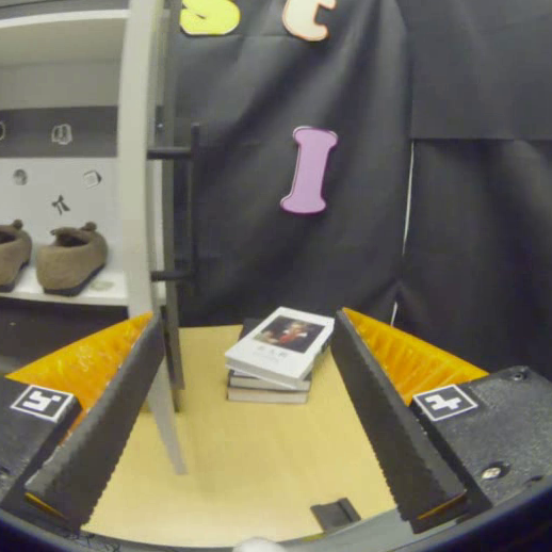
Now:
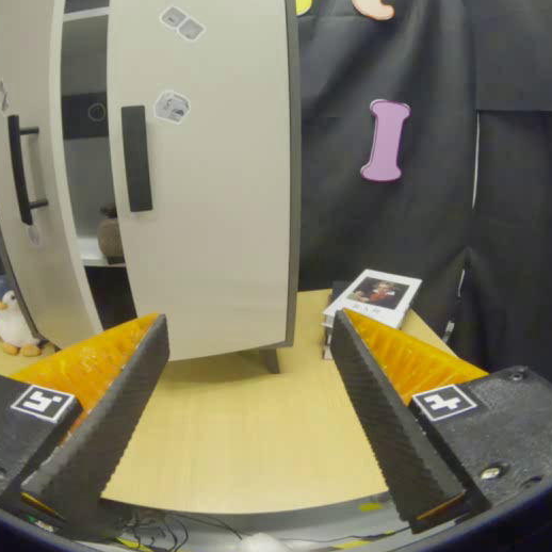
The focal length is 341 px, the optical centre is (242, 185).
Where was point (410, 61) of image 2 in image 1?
[342, 85]
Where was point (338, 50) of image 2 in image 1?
[262, 72]
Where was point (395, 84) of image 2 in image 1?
[323, 110]
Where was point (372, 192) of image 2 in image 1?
[293, 224]
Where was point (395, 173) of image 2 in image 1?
[319, 204]
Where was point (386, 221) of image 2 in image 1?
[308, 255]
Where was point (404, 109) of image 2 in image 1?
[331, 137]
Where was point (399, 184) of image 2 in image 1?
[323, 217]
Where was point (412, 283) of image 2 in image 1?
[328, 324]
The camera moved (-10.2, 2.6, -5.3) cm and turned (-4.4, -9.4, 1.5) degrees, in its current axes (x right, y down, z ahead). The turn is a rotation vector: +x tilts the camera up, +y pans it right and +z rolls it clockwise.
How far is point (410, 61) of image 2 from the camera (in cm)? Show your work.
Match in image 1: (342, 85)
Lens distortion: too large to triangulate
Depth ≈ 97.5 cm
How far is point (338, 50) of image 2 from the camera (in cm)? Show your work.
Match in image 1: (262, 72)
Lens distortion: too large to triangulate
Depth ≈ 98.6 cm
